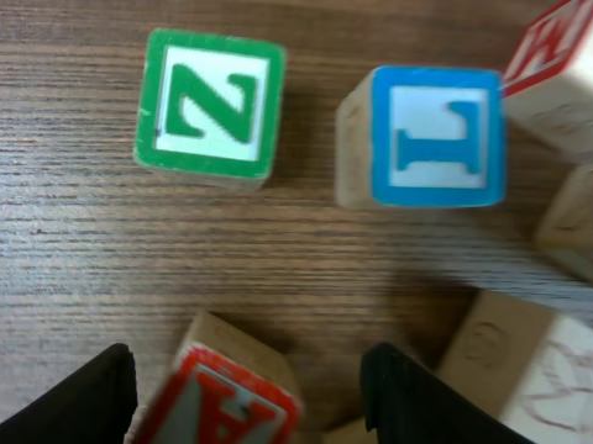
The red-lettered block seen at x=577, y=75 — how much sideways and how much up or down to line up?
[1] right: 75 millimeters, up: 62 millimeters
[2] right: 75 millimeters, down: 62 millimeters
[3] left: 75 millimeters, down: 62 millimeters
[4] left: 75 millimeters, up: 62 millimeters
[1]
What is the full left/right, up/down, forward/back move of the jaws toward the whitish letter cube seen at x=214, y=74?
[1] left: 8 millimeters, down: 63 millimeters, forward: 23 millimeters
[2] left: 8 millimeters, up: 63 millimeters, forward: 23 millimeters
[2]
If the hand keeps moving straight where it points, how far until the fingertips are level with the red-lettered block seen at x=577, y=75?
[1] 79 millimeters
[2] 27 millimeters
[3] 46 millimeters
[2]
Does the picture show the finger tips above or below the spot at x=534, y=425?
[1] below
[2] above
[2]
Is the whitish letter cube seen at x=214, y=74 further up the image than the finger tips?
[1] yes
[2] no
[1]
